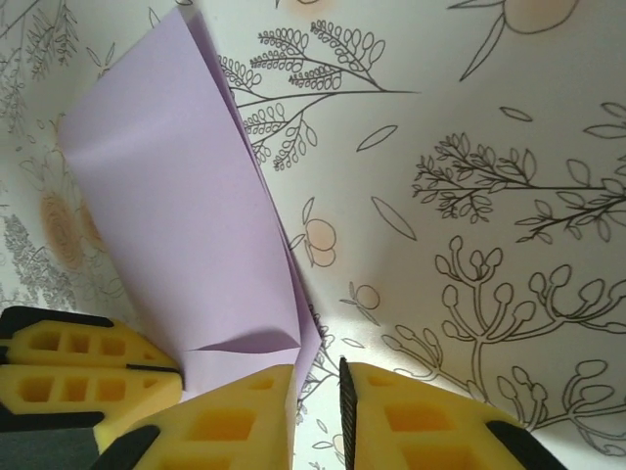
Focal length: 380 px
spatial distance the point at 299,359 to the point at 554,322 (mm)	73
point-to-point distance the point at 377,251–the point at 60,348 (mm)	131
the point at 167,396 depth (from camera) (mm)	156
camera range to the point at 554,322 (mm)	76
